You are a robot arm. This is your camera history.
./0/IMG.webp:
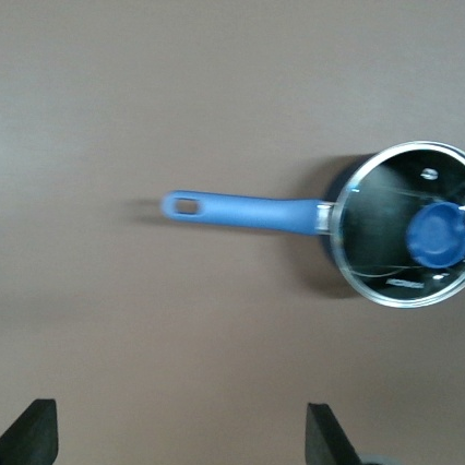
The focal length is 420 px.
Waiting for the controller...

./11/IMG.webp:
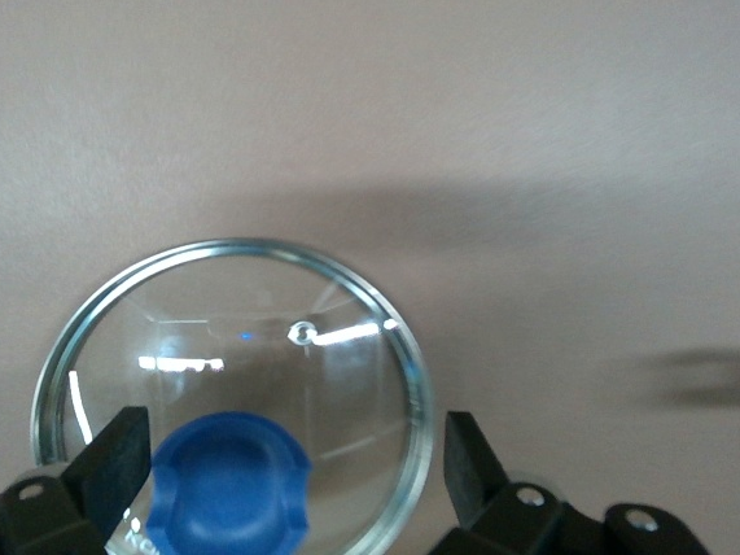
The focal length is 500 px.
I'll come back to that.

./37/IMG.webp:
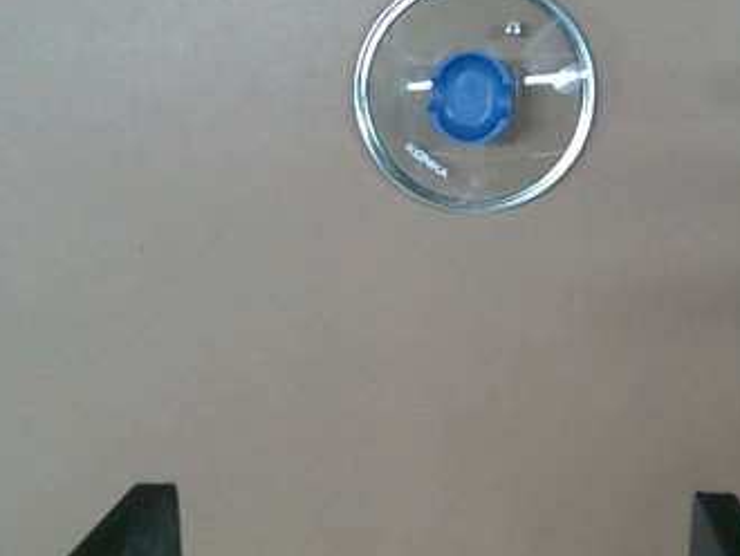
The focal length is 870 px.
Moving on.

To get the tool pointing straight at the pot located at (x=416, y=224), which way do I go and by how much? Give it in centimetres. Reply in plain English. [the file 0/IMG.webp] That's 20 cm to the right and 8 cm up.
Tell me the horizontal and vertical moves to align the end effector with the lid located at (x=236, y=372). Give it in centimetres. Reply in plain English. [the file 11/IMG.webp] 3 cm to the left and 0 cm up.
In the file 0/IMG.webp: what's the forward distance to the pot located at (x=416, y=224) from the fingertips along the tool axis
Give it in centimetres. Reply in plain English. 23 cm from the fingertips.
